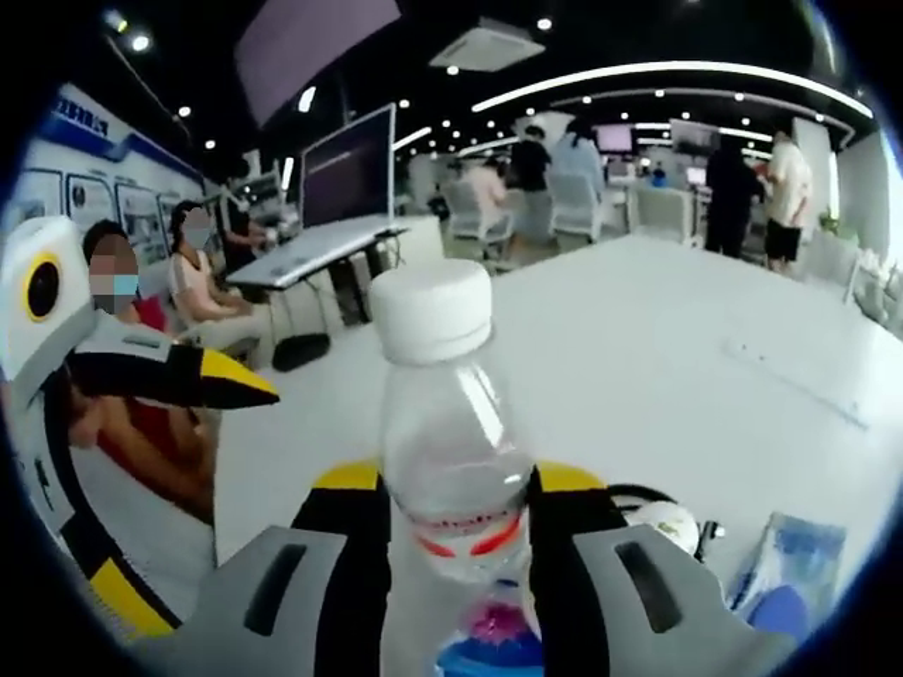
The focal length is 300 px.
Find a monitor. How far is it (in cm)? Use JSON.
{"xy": [346, 168], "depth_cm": 52.1}
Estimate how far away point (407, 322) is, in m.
0.071
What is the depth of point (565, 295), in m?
0.481
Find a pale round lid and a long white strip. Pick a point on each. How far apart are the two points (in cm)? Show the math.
Pale round lid: at (431, 309), depth ≈ 7.0 cm
Long white strip: at (421, 133), depth ≈ 399.1 cm
Offset in the image plane ≈ 323.9 cm
Depth offset = 399.1 − 7.0 = 392.1 cm
Total distance = √(offset in the image plane² + depth offset²) = √(323.9² + 392.1²) = 508.6 cm
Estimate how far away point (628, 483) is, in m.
0.172
